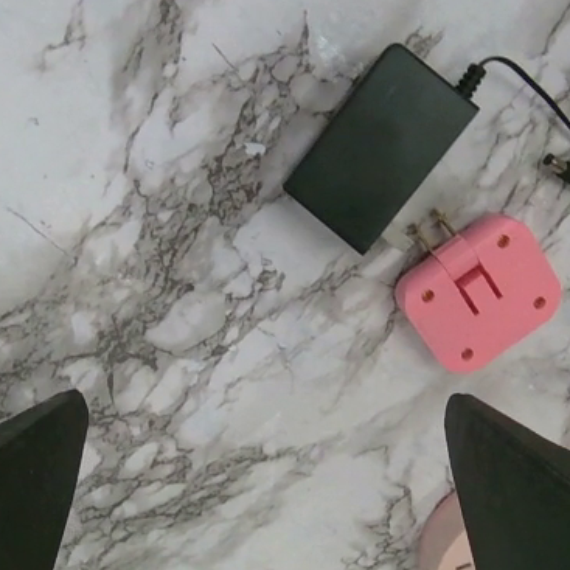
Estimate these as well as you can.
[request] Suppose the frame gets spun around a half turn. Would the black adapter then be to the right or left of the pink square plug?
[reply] right
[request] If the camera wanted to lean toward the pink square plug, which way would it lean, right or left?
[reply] right
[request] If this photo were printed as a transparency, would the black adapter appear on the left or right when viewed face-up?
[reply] right
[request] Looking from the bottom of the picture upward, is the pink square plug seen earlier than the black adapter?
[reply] yes
